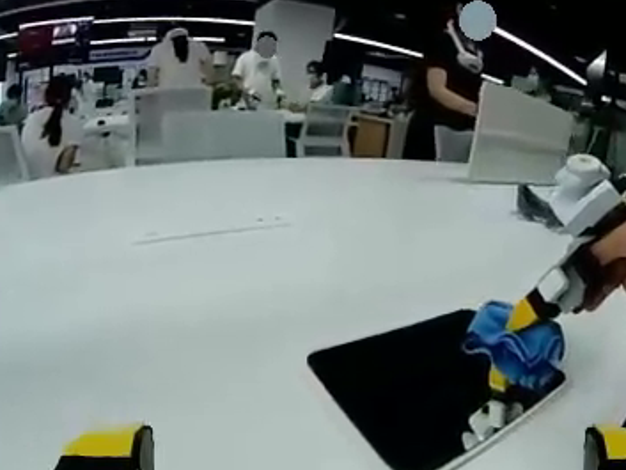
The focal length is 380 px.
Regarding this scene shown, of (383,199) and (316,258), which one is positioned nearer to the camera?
(316,258)

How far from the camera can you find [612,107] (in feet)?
5.323

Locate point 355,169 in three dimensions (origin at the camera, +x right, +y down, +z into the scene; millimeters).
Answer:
(145, -232, 1306)

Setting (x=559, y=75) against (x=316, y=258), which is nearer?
(x=316, y=258)

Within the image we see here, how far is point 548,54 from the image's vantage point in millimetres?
4341

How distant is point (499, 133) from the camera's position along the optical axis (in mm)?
1226

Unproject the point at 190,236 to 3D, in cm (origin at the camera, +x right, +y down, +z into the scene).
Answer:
(-21.2, -0.1, 62.9)

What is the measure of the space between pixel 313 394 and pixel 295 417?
0.103 ft

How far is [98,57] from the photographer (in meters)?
4.556

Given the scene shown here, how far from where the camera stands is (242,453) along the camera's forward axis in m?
0.239

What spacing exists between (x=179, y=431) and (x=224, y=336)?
132mm

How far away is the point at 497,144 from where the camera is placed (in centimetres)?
124.6

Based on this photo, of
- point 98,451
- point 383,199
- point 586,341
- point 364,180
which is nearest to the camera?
point 98,451

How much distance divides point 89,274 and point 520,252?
0.761 meters

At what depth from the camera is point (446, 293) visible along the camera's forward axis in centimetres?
48.3

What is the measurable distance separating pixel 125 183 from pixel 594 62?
2.397m

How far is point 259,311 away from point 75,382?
22.4 cm

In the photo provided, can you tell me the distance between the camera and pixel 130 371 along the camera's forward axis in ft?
1.020

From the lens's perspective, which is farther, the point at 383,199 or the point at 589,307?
the point at 383,199

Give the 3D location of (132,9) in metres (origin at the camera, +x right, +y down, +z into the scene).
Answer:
(-2.808, -3.446, 4.437)

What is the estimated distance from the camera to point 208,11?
4896 millimetres

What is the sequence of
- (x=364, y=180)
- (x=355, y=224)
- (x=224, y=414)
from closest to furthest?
(x=224, y=414), (x=355, y=224), (x=364, y=180)

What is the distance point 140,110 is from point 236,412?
1.931m
